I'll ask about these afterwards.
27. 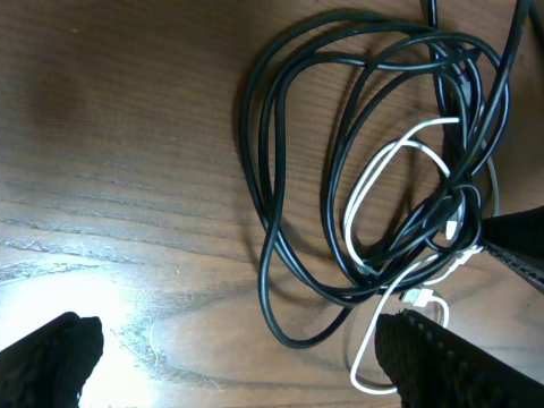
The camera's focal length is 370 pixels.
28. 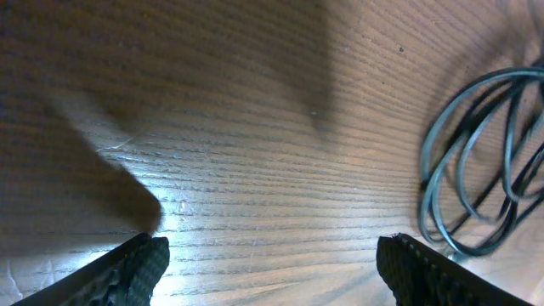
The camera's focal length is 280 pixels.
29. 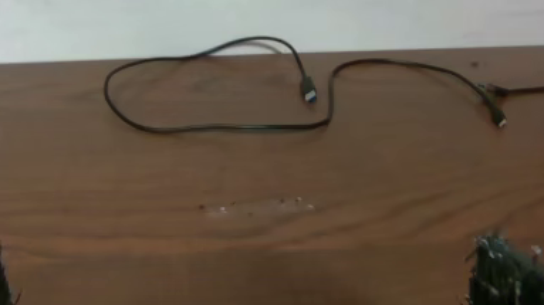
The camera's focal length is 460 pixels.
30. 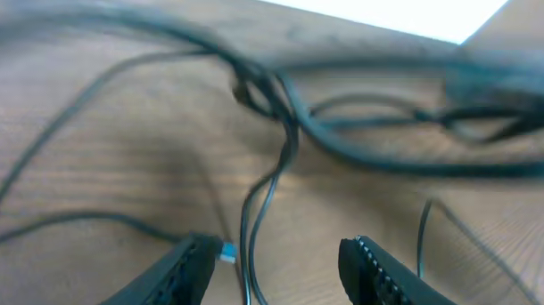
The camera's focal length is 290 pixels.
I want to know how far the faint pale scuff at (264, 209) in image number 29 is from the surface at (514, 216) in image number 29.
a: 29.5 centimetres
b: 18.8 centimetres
b: 18.8 centimetres
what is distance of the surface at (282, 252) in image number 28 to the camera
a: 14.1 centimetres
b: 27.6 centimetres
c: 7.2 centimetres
a: 14.1 centimetres
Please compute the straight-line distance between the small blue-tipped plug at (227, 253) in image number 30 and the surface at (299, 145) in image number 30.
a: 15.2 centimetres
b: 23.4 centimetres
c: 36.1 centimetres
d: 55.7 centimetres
a: 15.2 centimetres
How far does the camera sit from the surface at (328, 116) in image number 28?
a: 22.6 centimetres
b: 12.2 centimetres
b: 12.2 centimetres
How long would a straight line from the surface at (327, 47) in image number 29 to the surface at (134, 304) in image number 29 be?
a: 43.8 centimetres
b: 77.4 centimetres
a: 43.8 centimetres
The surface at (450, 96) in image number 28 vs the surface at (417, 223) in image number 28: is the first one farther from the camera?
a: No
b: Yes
a: No
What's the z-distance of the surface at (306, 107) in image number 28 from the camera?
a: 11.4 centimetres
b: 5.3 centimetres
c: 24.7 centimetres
a: 11.4 centimetres
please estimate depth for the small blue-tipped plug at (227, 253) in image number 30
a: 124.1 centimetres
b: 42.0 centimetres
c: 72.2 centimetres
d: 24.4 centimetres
d: 24.4 centimetres
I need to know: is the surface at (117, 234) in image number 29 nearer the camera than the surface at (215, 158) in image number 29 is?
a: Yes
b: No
a: Yes
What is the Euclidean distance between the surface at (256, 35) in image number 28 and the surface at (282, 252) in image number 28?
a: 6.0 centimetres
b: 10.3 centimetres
b: 10.3 centimetres
